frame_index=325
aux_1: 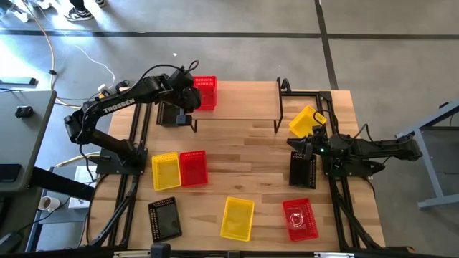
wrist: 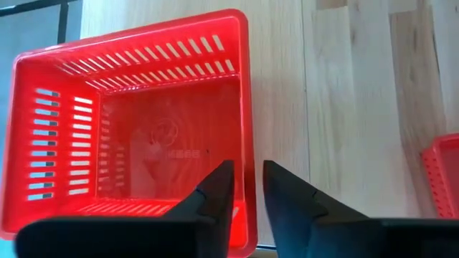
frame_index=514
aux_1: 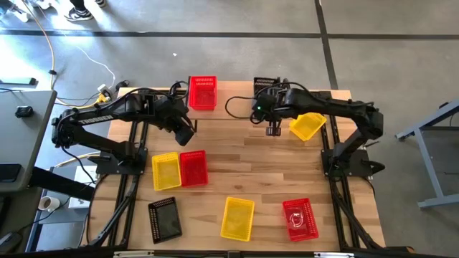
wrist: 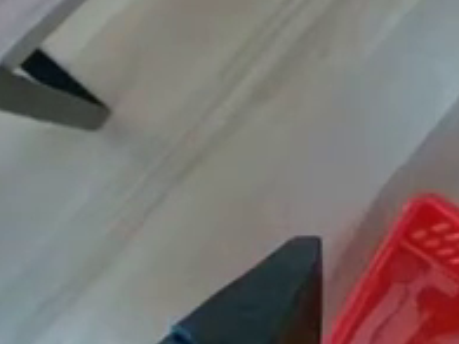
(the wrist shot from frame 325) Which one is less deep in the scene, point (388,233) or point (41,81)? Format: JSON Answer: {"answer": "point (388,233)"}
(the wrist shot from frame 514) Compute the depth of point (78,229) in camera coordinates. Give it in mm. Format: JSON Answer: {"answer_mm": 328}
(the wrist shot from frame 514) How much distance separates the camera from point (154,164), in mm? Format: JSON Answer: {"answer_mm": 330}
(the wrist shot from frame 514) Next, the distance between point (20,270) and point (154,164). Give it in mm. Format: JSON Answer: {"answer_mm": 67}
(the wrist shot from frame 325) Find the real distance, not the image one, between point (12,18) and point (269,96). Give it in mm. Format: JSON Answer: {"answer_mm": 2350}
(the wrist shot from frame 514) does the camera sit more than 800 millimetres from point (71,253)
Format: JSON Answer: {"answer": false}
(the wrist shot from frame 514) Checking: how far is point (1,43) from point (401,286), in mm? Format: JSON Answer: {"answer_mm": 208}
